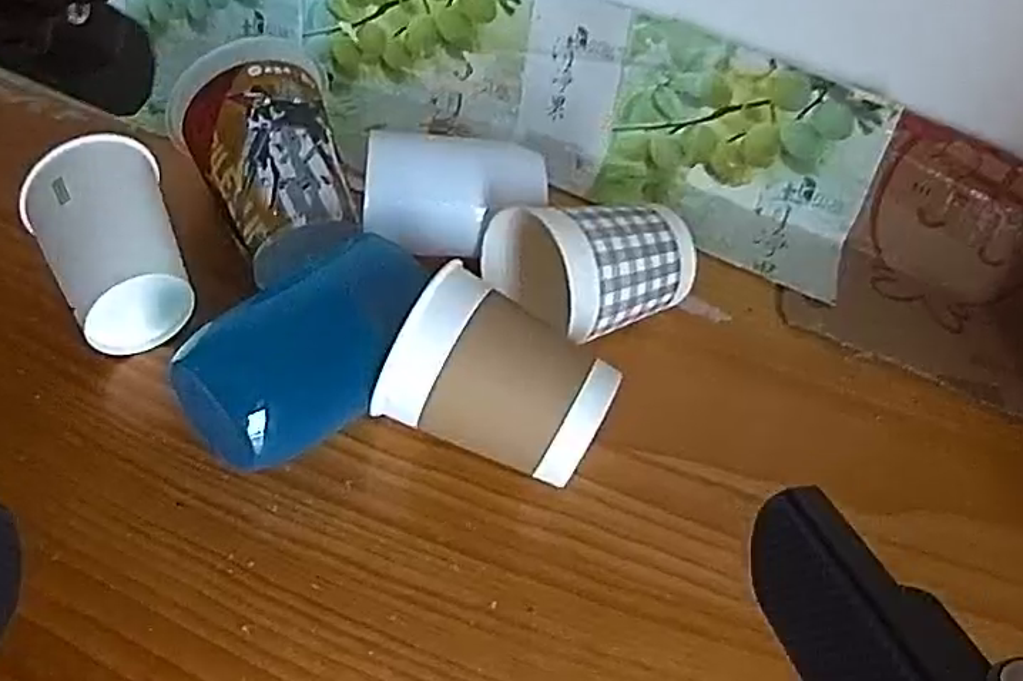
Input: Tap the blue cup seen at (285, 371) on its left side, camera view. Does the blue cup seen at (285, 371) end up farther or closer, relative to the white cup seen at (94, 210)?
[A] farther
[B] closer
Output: A
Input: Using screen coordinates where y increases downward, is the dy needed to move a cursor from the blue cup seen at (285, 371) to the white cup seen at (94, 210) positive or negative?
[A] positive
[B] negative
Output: B
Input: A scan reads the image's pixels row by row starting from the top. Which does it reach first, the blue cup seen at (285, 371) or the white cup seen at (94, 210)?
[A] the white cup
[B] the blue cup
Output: A
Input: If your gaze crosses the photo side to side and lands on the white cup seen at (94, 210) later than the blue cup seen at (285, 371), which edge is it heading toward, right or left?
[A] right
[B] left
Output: B
